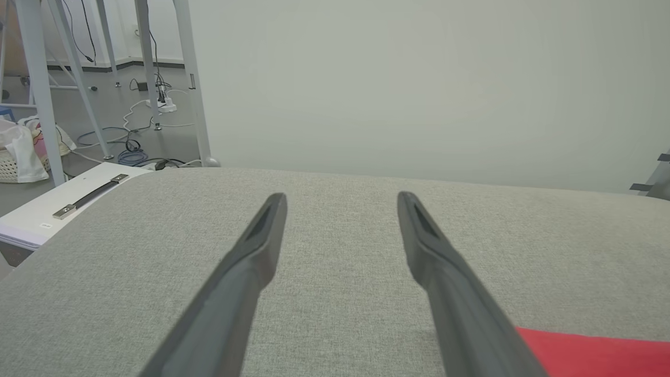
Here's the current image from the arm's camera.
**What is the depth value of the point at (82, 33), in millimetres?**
About 2286 mm

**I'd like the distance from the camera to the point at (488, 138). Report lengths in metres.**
About 0.674 m

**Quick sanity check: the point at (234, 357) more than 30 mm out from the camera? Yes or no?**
Yes

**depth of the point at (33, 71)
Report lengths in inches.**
About 29.0 in

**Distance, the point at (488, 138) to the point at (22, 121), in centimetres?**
About 168.5 cm

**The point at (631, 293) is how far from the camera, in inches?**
About 11.8 in

